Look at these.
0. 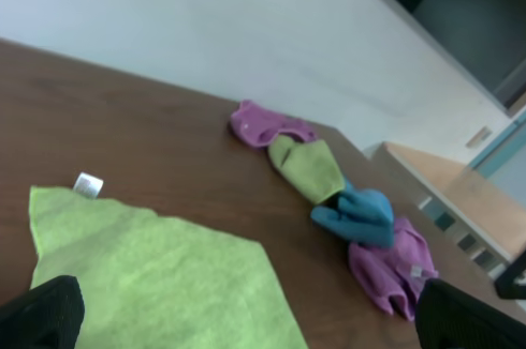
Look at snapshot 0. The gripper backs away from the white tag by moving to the right.
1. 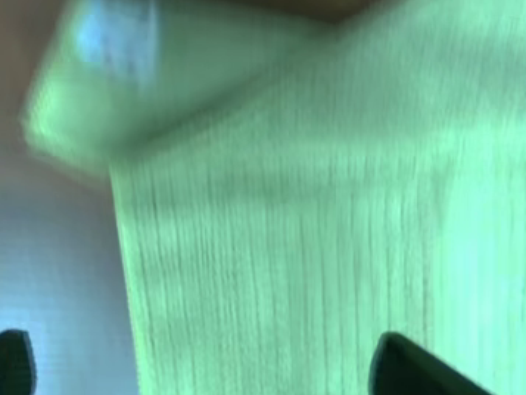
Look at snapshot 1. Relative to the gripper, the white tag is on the left.
